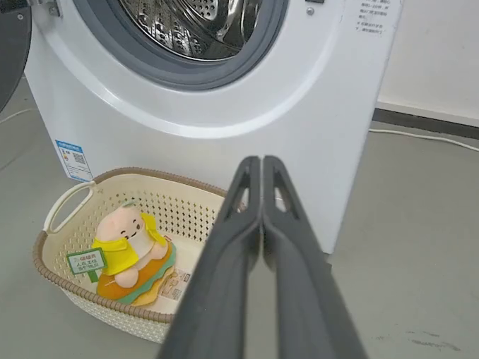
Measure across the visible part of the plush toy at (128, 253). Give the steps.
True size ≈ 14.1 cm
Opposite edges: (92, 243), (173, 265)
Apparent size = √((173 − 92)² + (265 − 243)²) = 84 px
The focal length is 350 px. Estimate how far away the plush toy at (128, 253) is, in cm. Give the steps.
Depth = focal length × true size / apparent size = 350 × 14.1 / 84 = 58.8 cm
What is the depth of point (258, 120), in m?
0.526
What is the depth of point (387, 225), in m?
0.745
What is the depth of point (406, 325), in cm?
57.5
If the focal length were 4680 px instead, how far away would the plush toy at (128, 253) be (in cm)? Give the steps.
Depth = focal length × true size / apparent size = 4680 × 14.1 / 84 = 785.6 cm
